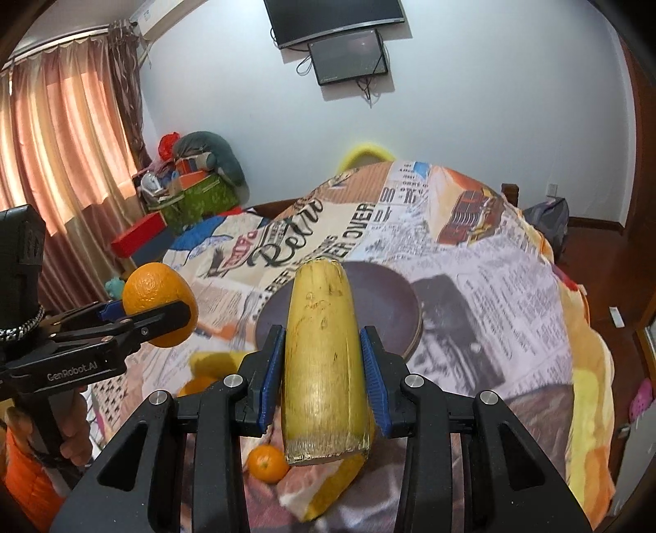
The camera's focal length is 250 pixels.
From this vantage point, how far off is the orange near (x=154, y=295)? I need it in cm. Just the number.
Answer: 14.6
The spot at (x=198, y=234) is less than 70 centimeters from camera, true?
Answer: no
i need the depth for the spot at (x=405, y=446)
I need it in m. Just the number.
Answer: 0.160
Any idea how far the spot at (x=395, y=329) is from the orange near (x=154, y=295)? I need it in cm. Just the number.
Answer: 22.7
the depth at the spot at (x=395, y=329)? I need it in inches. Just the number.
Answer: 10.1
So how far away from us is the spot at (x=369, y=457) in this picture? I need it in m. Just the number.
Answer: 0.160
